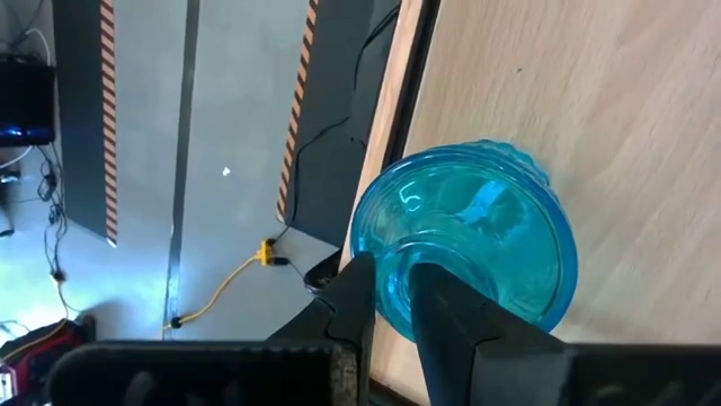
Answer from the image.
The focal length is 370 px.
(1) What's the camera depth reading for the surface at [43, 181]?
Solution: 2.31 m
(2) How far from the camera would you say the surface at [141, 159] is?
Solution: 1.83 m
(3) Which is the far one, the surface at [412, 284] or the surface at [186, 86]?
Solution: the surface at [186, 86]
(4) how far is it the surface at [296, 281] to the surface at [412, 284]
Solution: 1.49 m
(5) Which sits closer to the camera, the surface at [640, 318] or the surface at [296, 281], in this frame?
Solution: the surface at [640, 318]
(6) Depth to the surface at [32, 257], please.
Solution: 2.57 m
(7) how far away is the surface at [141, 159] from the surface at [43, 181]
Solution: 1.05 m
